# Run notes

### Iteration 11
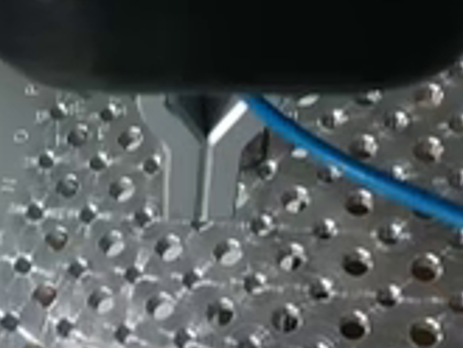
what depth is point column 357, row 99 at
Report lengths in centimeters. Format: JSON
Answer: {"estimate_cm": 29.9}
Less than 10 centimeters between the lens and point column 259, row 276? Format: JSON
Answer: {"estimate": false}

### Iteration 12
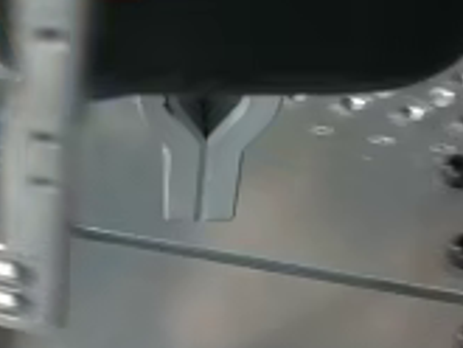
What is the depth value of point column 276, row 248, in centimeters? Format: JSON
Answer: {"estimate_cm": 25.5}

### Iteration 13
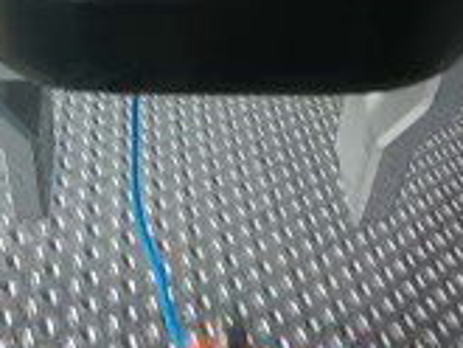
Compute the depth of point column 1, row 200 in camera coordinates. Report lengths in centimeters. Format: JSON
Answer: {"estimate_cm": 46.0}
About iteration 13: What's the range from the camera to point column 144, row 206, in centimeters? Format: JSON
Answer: {"estimate_cm": 50.2}
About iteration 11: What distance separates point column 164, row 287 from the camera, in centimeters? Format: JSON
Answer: {"estimate_cm": 27.9}
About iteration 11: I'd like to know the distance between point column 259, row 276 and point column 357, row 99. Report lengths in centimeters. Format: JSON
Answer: {"estimate_cm": 7.1}
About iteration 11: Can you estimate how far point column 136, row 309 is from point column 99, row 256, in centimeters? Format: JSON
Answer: {"estimate_cm": 2.3}
